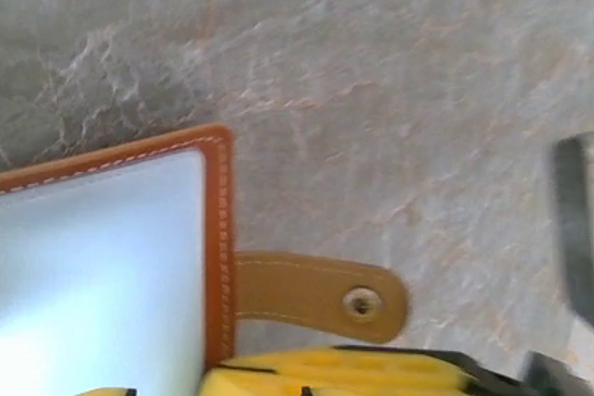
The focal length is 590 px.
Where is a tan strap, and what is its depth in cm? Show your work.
Pixel: (345, 299)
Opposite edges: (237, 280), (406, 309)
Size in the image = sqrt((406 - 237)^2 + (309 - 280)^2) = 171 px
Physical size: about 4.3 cm
Distance = focal length * physical size / size in the image = 590 * 4.3 / 171 = 14.8 cm
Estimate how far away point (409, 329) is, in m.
0.269
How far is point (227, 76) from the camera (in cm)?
14.9
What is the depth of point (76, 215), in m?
0.118
